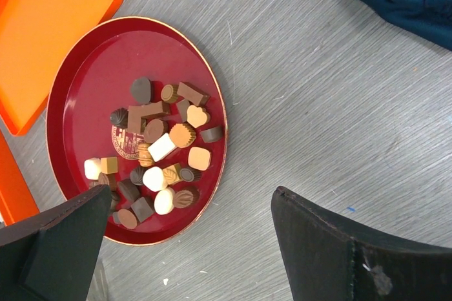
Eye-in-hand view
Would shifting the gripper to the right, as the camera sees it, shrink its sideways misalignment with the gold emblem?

No.

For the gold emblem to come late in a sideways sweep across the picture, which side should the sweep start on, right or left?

Right.

